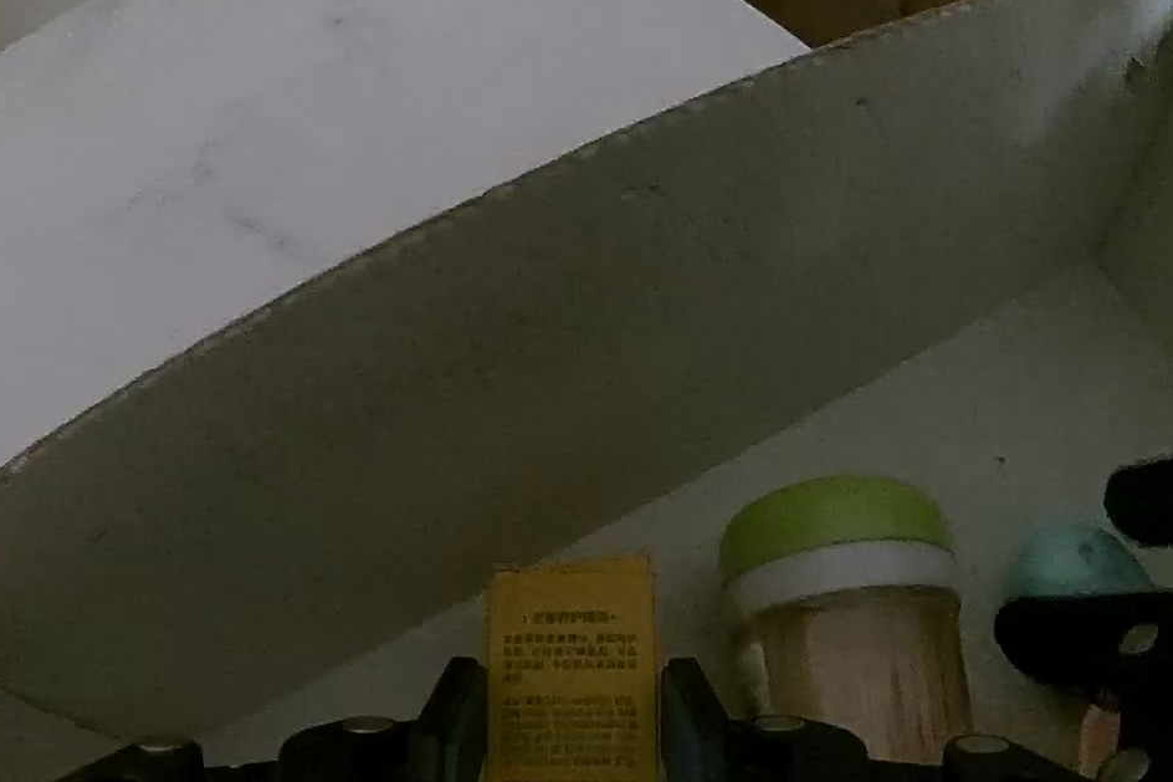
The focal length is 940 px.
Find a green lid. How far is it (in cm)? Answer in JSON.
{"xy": [813, 512], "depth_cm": 15.4}
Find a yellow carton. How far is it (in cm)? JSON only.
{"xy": [570, 637], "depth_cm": 15.4}
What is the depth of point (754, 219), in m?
0.14
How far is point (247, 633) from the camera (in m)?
0.16
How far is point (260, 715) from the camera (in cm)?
18.7
